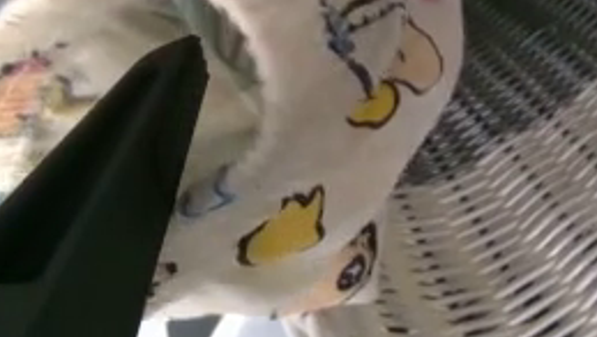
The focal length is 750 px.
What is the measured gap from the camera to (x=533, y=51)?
1.398 feet

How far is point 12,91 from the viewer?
145mm

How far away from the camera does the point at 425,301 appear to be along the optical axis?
12.89 inches

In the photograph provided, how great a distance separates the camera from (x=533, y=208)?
35.1 centimetres

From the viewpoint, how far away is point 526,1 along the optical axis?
46.3 cm

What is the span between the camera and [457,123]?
0.42m

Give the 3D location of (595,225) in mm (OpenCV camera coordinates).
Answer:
(133, 26, 323)

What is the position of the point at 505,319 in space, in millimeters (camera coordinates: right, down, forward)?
(88, 64, 317)

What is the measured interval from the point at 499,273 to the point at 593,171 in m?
0.07

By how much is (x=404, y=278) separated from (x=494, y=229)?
5.3 centimetres

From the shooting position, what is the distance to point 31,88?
146 mm

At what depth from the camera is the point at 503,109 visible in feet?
1.34

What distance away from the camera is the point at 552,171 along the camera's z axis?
1.177ft

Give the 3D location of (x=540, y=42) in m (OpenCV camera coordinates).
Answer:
(0.145, -0.075, 0.429)
